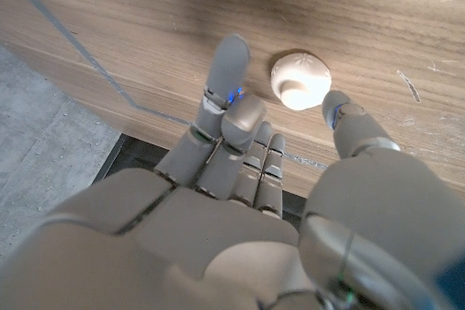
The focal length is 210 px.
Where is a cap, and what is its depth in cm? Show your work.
Location: (300, 80)
Endpoints: (272, 88), (330, 73)
Size in the image = sqrt((330 - 272)**2 + (88 - 73)**2) = 60 px
Real size ~ 4.6 cm
Depth = focal length * real size / size in the image = 210 * 4.6 / 60 = 16.1 cm
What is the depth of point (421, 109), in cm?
16.5
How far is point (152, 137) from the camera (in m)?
0.542
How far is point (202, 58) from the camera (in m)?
0.200
